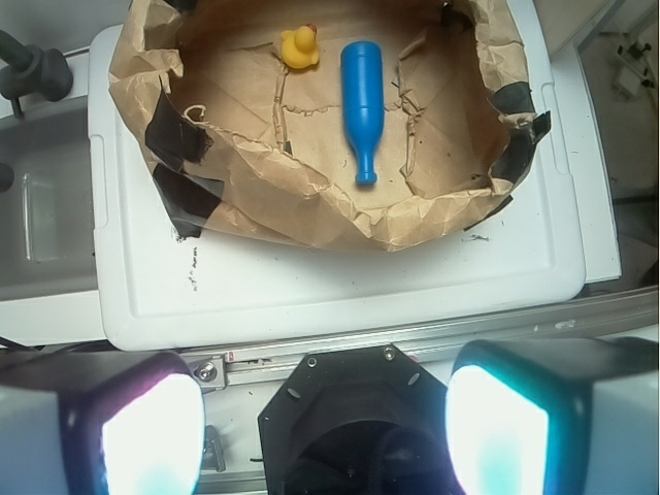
- 200 mm: is the spot at pixel column 228, row 42 farther than that from the camera?
- yep
- Need depth of the spot at pixel column 431, row 92 from the camera. Roughly is fine.
- Approximately 290 mm.
- Where along the depth axis is the spot at pixel column 257, row 36, counting from the camera? Roughly is fine.
- The camera is 292 mm from the spot at pixel column 257, row 36.
- I want to know how far the spot at pixel column 344, row 119 is from the camera. Roughly is fine.
- Looks like 280 mm.
- what depth is the spot at pixel column 198, row 87 at
Roughly is fine.
- Its depth is about 292 mm.
- Depth of the spot at pixel column 444, row 146 from the viewer? Roughly is fine.
- 284 mm or so.
- how far between the spot at pixel column 344, row 119 and the spot at pixel column 444, row 146
Roughly is fine.
- Best guess: 88 mm.
